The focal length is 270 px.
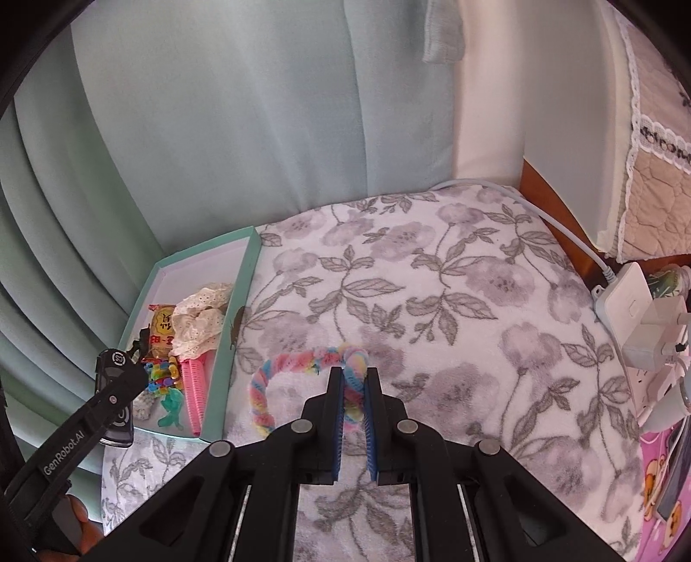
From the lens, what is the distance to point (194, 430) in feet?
0.636

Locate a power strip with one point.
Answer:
(626, 302)

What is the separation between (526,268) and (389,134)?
0.217 m

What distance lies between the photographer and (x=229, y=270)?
341mm

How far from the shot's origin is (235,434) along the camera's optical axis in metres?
0.205

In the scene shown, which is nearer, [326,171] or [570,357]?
[570,357]

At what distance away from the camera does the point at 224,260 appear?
359 millimetres

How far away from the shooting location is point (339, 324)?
24.9cm

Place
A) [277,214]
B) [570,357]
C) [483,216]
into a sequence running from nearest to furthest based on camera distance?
[570,357] → [483,216] → [277,214]

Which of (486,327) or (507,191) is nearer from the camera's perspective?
(486,327)

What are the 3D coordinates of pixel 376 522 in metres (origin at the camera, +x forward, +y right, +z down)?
(0.138, 0.021, 0.151)

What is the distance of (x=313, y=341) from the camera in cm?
24.5

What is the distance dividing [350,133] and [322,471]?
1.079 ft

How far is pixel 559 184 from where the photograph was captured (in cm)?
20.7

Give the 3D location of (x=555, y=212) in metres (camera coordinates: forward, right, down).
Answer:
(0.232, 0.247, -0.108)

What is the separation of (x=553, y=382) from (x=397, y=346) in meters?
0.139

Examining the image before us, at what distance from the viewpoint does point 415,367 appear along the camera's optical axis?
0.671 ft

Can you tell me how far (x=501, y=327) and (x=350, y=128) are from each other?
27.1cm

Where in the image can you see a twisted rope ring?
[276,381]
